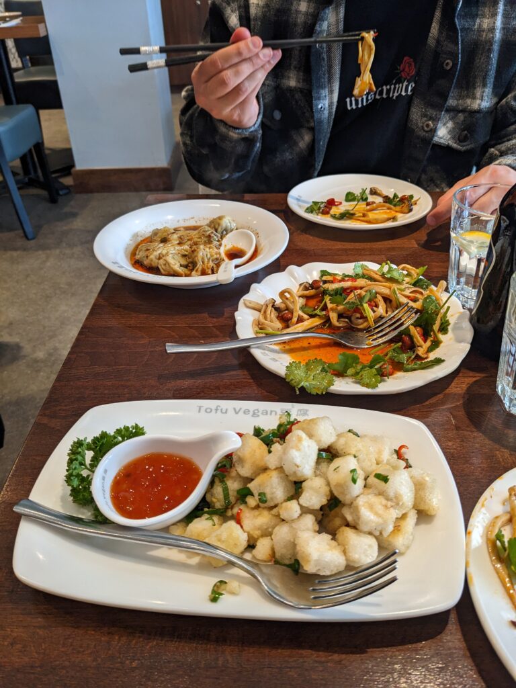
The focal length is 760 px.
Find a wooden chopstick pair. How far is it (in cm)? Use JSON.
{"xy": [219, 46], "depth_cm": 65.6}
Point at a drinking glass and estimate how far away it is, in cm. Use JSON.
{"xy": [471, 237], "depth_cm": 65.2}
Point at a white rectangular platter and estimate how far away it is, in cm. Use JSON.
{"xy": [195, 575], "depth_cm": 44.0}
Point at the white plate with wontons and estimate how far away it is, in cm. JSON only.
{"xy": [187, 261], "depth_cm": 71.2}
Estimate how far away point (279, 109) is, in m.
0.890
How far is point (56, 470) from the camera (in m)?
0.487
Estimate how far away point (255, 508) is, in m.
0.464
